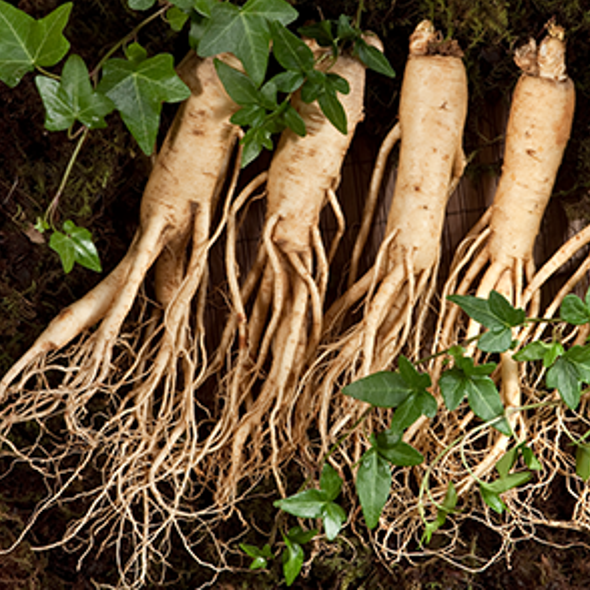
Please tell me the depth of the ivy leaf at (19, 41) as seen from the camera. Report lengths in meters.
0.465 m from the camera.
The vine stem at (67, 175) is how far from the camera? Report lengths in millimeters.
About 490 mm from the camera.
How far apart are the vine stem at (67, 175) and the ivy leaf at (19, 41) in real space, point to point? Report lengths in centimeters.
Somewhere around 6.3 cm.
